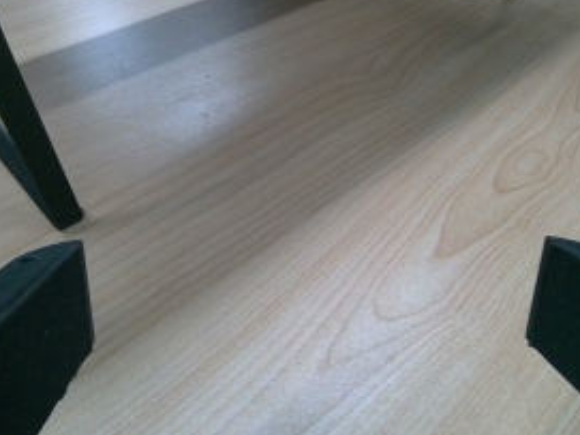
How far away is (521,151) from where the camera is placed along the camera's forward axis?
23.3 cm

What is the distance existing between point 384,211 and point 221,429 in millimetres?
110

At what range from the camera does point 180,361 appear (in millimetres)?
146

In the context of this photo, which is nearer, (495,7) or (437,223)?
(437,223)

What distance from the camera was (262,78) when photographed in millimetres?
277

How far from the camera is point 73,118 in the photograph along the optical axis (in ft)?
0.795

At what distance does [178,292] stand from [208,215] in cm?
4.0

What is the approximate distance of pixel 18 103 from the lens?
0.149 metres

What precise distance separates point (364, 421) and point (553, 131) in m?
0.188

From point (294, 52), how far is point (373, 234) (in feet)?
0.534

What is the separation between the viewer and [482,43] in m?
0.317

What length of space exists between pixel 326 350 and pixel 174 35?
254 mm

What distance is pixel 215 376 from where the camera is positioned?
143mm

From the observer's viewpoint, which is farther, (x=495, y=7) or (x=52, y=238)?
(x=495, y=7)

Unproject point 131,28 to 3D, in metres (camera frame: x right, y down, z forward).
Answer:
(-0.112, -0.133, 0.324)

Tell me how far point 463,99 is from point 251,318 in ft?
0.598

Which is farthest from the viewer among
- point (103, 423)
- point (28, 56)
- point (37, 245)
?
point (28, 56)

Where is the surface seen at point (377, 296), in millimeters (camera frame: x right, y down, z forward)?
(31, 28, 167)

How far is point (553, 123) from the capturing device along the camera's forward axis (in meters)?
0.251

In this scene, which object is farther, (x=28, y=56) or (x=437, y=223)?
(x=28, y=56)

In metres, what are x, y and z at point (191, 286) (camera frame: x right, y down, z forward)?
(-0.036, 0.025, 0.167)

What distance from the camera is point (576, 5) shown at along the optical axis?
36.4 centimetres

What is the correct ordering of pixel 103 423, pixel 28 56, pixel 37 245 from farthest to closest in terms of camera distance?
pixel 28 56 > pixel 37 245 > pixel 103 423
